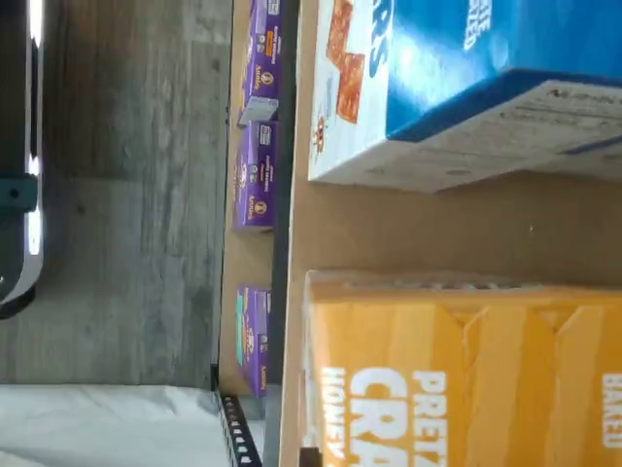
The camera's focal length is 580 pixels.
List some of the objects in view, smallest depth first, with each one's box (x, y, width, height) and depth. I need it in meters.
1. blue and white box: [309, 0, 313, 192]; 0.165 m
2. purple box: [234, 122, 44, 108]; 0.777 m
3. purple box: [238, 0, 43, 126]; 0.781 m
4. purple box: [237, 286, 34, 111]; 0.794 m
5. white sheet: [0, 386, 228, 81]; 0.936 m

